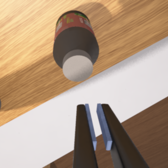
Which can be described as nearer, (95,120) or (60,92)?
(60,92)

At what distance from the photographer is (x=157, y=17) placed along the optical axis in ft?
0.94

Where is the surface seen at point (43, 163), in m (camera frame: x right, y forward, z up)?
(-0.106, 0.482, -0.208)

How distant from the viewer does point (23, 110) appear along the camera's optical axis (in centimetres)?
36.8

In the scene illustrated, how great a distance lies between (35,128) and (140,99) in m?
0.23

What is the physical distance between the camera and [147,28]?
0.29m

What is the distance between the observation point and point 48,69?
0.32 meters

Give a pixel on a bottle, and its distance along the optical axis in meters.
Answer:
(75, 45), 0.190 meters

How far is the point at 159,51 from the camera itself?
32.1cm

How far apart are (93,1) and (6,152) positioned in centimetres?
39.4

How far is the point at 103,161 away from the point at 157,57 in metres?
1.60

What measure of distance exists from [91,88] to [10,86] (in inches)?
5.94

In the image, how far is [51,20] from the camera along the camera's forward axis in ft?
0.89

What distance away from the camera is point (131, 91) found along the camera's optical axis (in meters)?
0.36

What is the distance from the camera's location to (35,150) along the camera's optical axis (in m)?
0.45

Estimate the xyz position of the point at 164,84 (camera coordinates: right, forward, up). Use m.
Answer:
(0.148, 0.363, -0.002)
